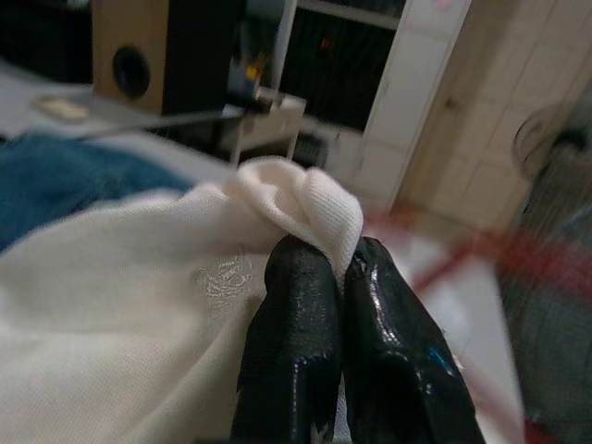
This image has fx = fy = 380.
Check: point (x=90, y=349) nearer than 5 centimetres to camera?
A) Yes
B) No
B) No
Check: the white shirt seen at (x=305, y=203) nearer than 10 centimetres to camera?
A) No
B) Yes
B) Yes
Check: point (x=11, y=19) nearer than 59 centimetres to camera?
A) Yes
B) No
B) No
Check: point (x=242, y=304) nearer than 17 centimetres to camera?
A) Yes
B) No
A) Yes
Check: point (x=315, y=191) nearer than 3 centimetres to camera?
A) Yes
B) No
B) No
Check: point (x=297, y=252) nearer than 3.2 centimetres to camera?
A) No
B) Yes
A) No
